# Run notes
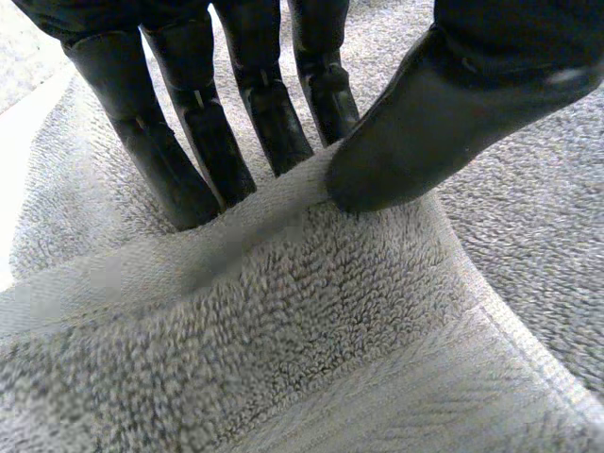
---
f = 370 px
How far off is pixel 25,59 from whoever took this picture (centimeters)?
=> Approximately 47.6 centimeters.
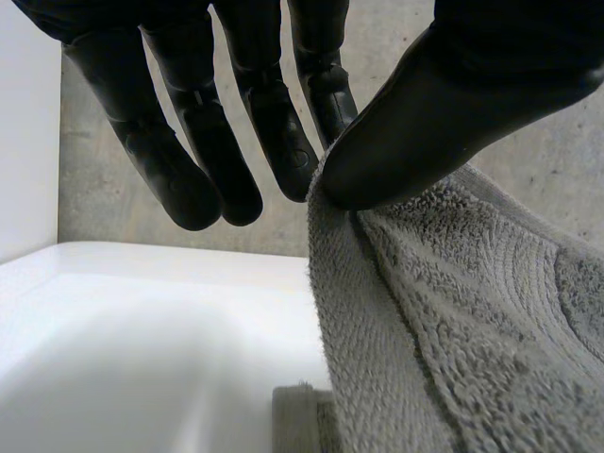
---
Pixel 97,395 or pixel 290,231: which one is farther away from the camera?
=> Pixel 290,231.
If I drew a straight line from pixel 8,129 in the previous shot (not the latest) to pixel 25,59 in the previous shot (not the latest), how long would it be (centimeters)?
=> Approximately 10.6 centimeters.
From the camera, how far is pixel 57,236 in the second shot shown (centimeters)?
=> Approximately 46.9 centimeters.
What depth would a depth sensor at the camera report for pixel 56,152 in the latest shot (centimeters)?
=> Approximately 45.2 centimeters.
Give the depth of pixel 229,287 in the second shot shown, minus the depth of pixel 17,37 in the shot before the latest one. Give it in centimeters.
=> -9.5 centimeters.
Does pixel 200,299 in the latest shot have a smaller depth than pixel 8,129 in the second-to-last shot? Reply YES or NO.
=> YES.
